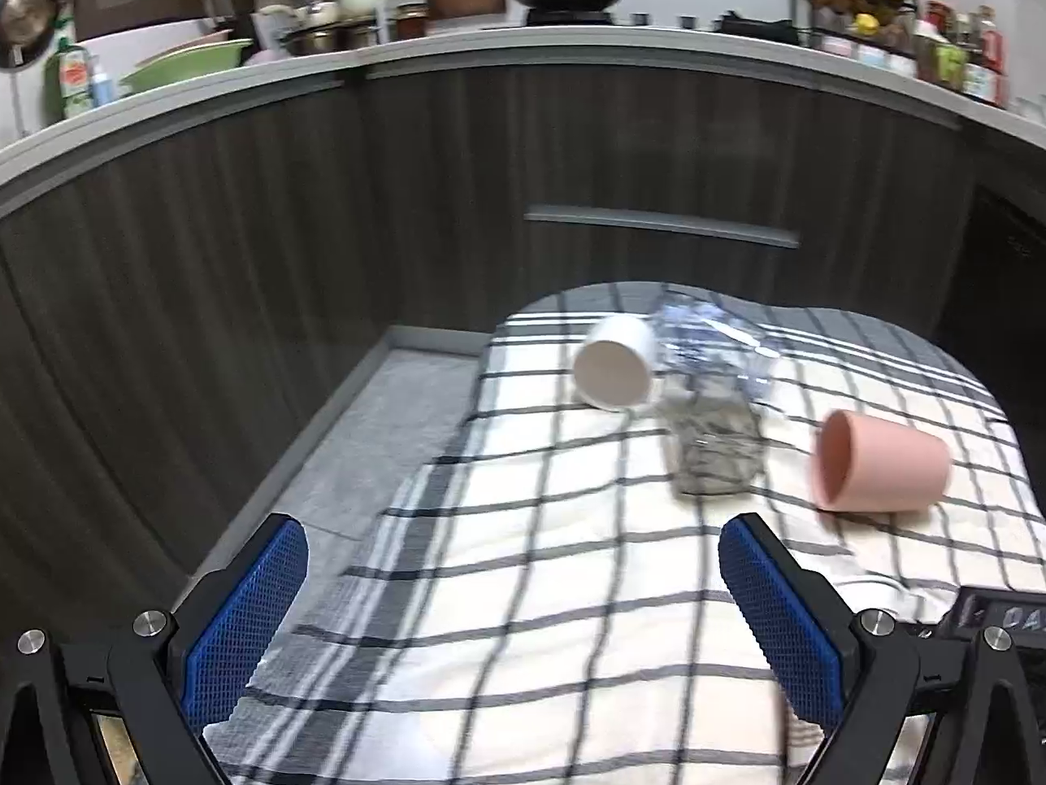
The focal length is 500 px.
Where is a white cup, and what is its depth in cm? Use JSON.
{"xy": [613, 373], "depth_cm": 39.6}
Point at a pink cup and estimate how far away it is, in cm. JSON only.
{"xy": [881, 463], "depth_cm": 26.7}
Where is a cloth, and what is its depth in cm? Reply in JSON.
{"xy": [519, 638], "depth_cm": 25.8}
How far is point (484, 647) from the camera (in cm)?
25.3
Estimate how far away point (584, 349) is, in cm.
39.6
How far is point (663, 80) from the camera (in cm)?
80.0
